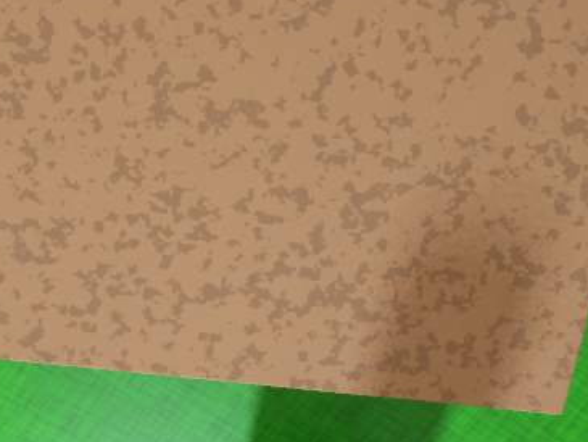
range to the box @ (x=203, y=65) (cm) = 20
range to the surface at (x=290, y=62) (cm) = 20
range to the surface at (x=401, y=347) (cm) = 23
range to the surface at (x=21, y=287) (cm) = 22
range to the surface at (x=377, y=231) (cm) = 22
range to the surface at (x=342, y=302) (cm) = 23
